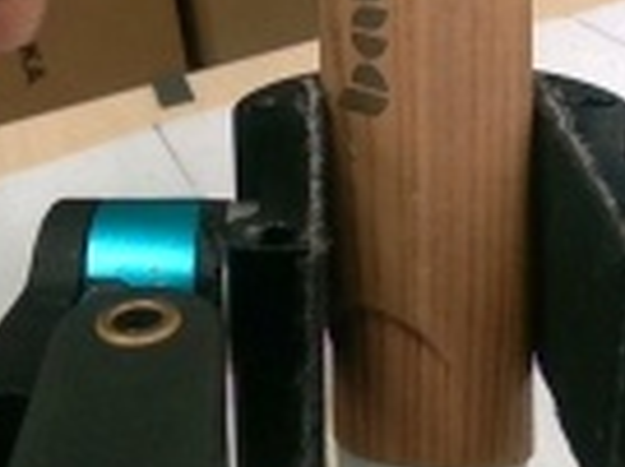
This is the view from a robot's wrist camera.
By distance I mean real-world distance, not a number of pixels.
The distance from the point at (525, 113) to the point at (243, 270) is 31 millimeters.
The point at (400, 53) lies at roughly 84 millimeters from the camera.
In camera coordinates, the point at (182, 349) has a depth of 65 millimeters.
Looking through the camera, the point at (525, 113) is about 89 millimeters away.
The point at (381, 127) lies at roughly 86 millimeters from the camera.
